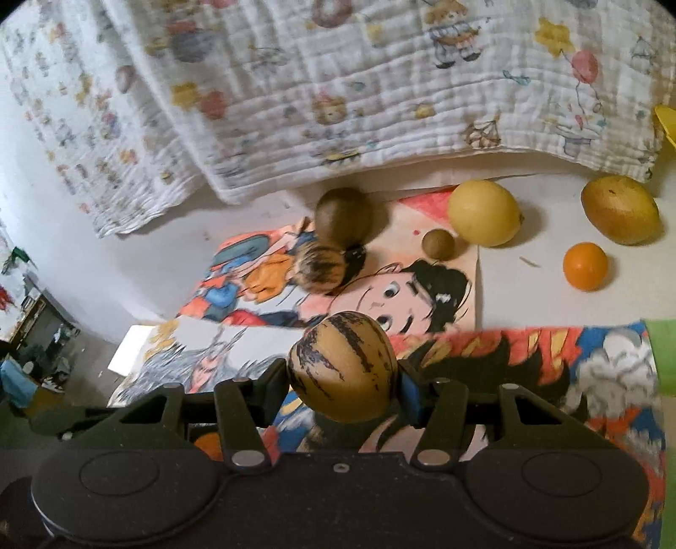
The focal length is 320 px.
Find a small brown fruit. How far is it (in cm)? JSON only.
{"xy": [437, 243], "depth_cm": 24.9}
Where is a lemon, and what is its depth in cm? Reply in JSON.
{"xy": [483, 212], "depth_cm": 22.2}
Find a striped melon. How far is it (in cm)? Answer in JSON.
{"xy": [343, 366], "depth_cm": 11.3}
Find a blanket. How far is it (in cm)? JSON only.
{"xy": [339, 84], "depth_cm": 21.8}
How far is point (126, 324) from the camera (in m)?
1.234
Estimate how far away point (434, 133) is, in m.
0.227
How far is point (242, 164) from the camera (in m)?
0.263
